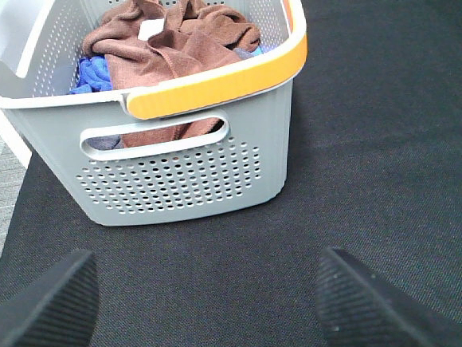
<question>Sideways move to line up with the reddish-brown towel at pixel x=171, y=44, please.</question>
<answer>Something like 3.8 cm to the left.</answer>
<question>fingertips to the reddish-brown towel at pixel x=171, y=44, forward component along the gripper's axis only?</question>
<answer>Still 43.2 cm.</answer>
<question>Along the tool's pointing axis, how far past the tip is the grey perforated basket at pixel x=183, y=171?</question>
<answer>Roughly 23.3 cm.</answer>
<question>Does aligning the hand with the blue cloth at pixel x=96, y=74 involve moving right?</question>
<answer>No.</answer>
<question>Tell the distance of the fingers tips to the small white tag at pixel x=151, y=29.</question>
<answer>About 42.7 cm straight-line.</answer>
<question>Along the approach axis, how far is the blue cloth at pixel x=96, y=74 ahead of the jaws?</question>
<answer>Roughly 40.9 cm.</answer>
